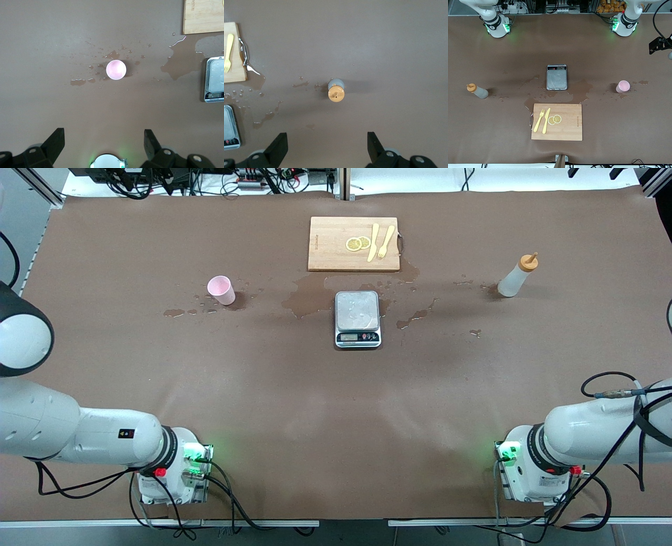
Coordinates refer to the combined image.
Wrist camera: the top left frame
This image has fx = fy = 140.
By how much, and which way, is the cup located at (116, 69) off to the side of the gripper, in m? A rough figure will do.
About 0.02 meters right, I think.
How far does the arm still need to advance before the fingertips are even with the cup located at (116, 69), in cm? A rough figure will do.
Something like 40 centimeters.
